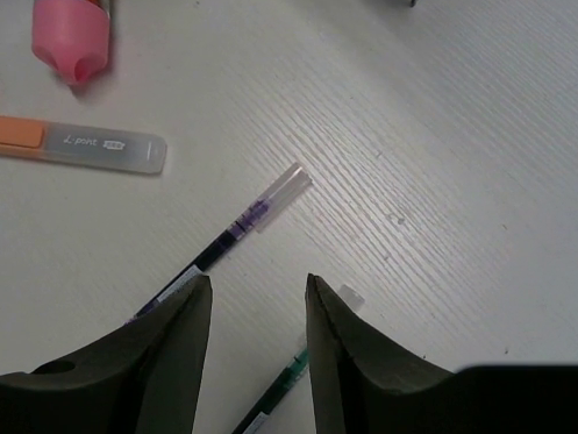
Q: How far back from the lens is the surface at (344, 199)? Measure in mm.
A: Approximately 267 millimetres.
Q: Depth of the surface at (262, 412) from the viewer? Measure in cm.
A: Close to 24.6 centimetres.
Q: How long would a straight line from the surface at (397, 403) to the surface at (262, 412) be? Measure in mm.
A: roughly 224 millimetres
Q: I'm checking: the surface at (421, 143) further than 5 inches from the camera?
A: Yes
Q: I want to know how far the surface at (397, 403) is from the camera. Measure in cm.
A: Maybe 4.3 centimetres.
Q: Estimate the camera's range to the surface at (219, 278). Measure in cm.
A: Roughly 26.5 centimetres from the viewpoint.
